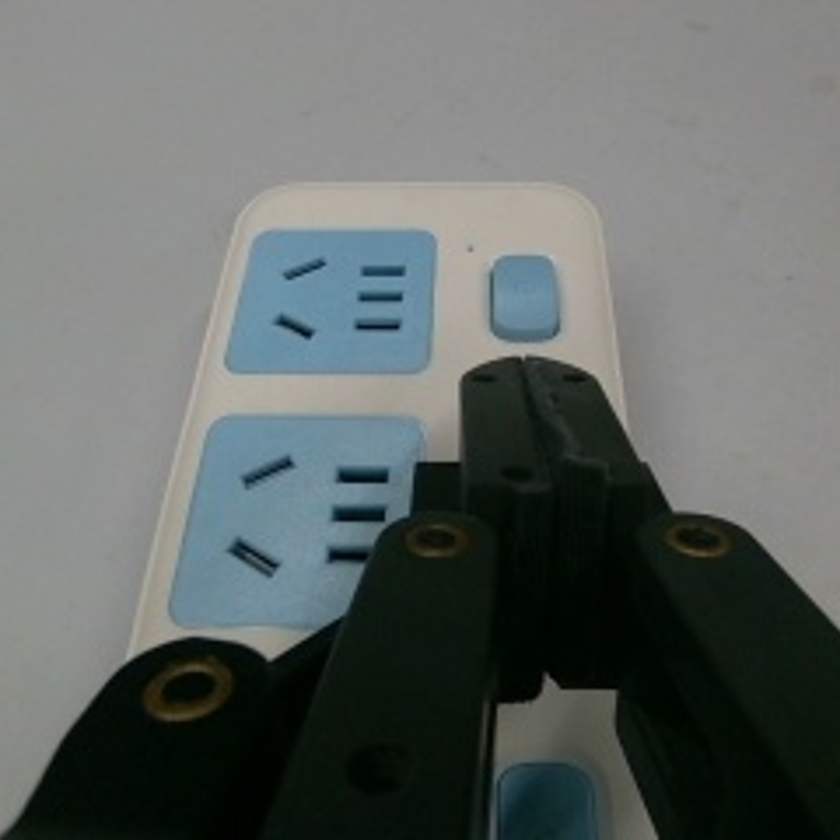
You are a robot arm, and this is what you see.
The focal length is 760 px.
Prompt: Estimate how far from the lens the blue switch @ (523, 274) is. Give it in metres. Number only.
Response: 0.132

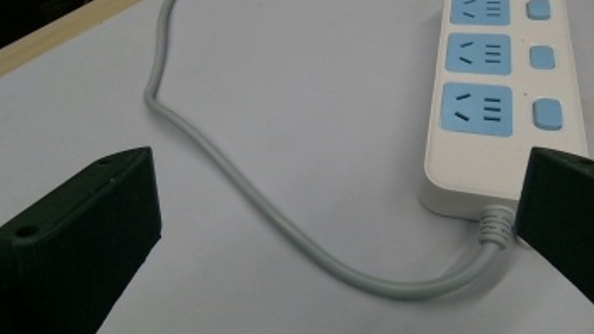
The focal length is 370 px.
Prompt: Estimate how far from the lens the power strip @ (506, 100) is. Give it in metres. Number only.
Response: 0.189

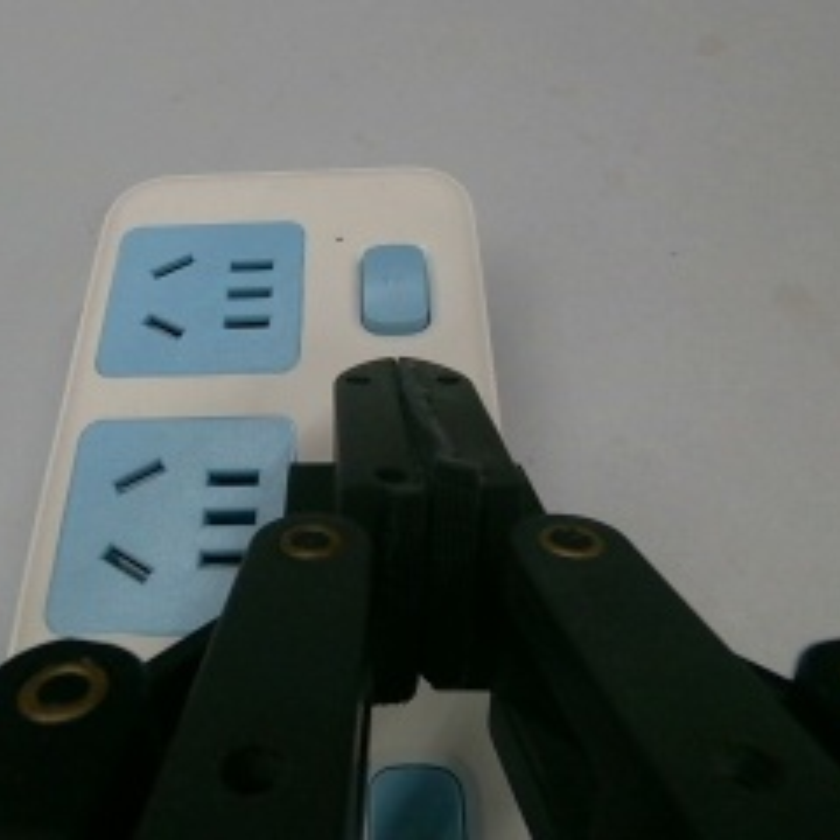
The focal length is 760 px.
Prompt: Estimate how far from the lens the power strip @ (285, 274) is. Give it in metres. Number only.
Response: 0.132

